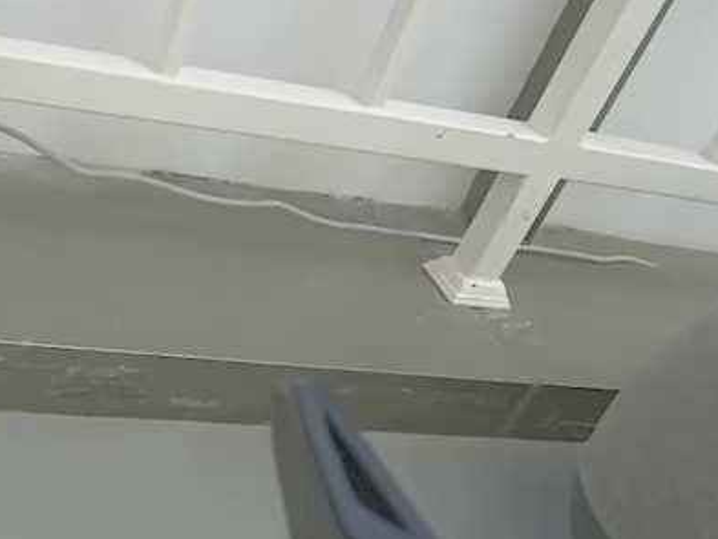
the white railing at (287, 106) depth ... 31 in
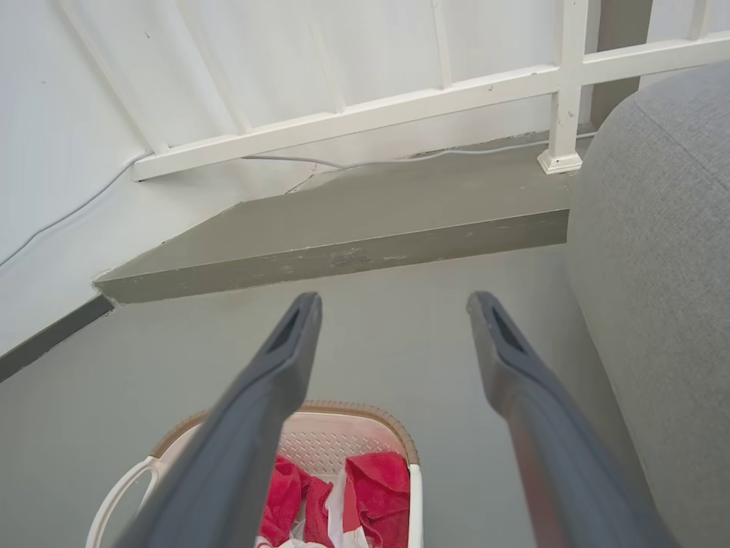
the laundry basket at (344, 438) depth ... 16 in
